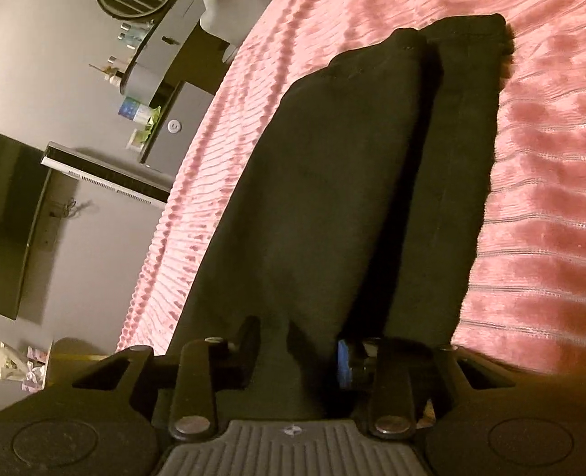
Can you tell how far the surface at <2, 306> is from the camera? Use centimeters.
About 137.1cm from the camera.
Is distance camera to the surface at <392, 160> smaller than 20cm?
Yes
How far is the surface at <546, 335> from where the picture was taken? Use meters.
The camera is 0.074m from the surface at <546, 335>.
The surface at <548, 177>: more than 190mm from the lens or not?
No
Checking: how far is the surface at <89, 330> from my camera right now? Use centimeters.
171.9cm.
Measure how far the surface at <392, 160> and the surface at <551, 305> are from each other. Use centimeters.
I get 8.6cm.
